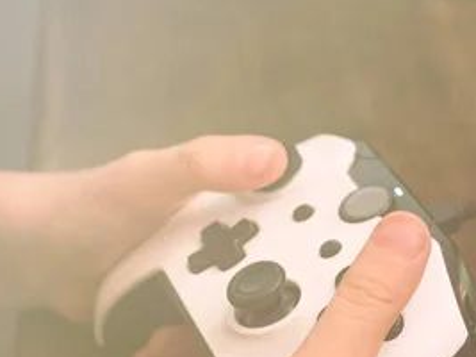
- Not the length, the width: how wide is the right analog stick at (x=262, y=295) (m)? Round it.
- about 0.02 m
- In this picture, how far from the camera is the white game controller at (x=291, y=286) (m)? Round it.
- about 0.49 m
